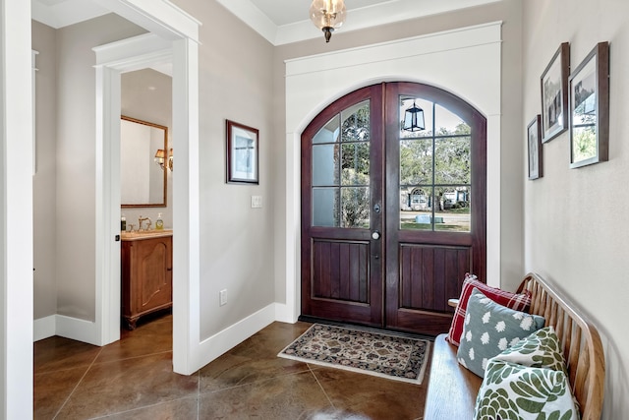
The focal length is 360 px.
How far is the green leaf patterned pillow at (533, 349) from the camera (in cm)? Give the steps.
Opposite edges: (490, 359), (566, 372)
True size ~ 25.7 cm
Apparent size = sqrt((566 - 490)**2 + (372 - 359)**2) = 77 px
Depth = focal length * true size / apparent size = 360 * 25.7 / 77 = 120.2 cm
